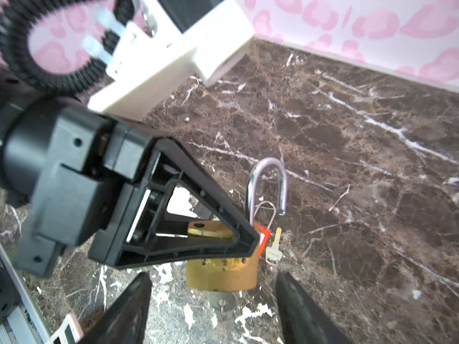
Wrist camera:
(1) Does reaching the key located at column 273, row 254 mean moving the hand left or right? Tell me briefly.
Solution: Should be right.
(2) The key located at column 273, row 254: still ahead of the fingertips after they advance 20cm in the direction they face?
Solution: No
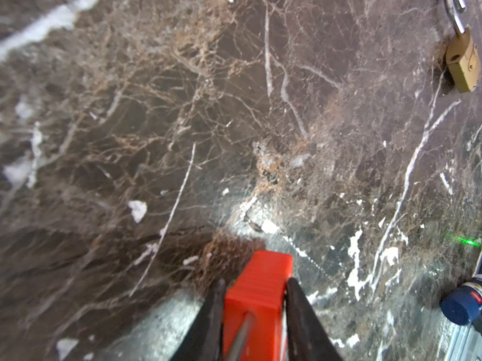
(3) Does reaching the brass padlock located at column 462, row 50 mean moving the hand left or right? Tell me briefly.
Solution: Should be right.
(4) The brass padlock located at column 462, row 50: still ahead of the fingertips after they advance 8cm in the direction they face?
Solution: Yes
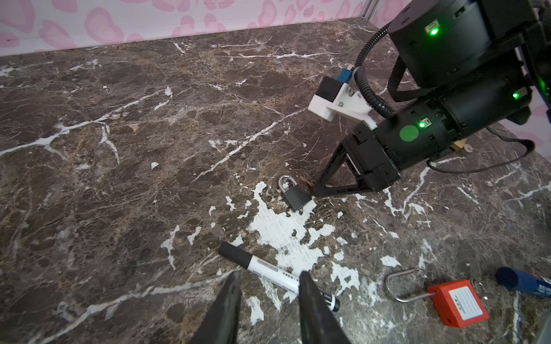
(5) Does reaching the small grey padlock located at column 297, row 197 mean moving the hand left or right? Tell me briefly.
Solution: Should be right.
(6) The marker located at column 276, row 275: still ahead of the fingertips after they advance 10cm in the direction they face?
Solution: No
